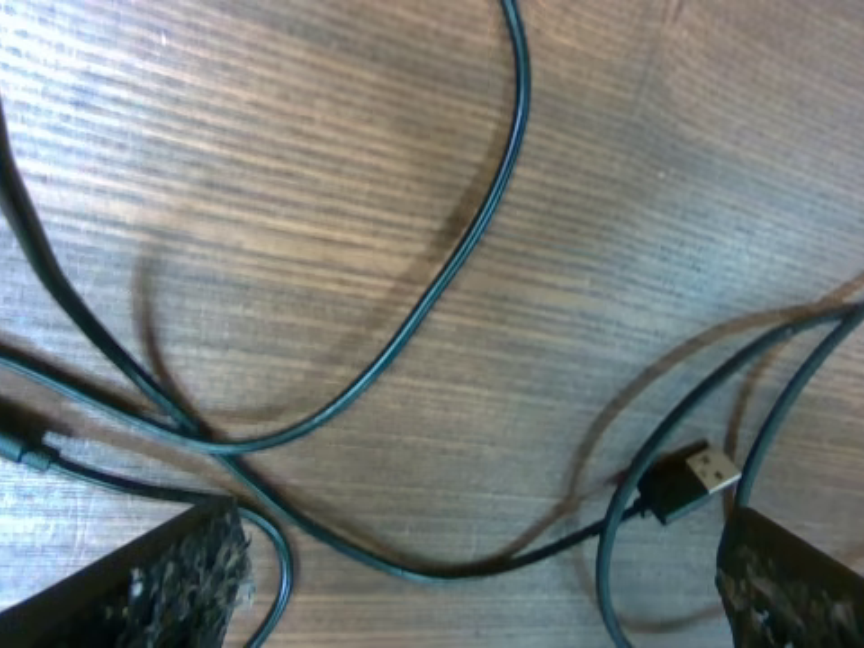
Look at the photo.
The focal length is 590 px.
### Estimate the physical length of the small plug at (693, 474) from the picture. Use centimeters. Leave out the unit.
3.0

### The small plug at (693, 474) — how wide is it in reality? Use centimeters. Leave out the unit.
1.6

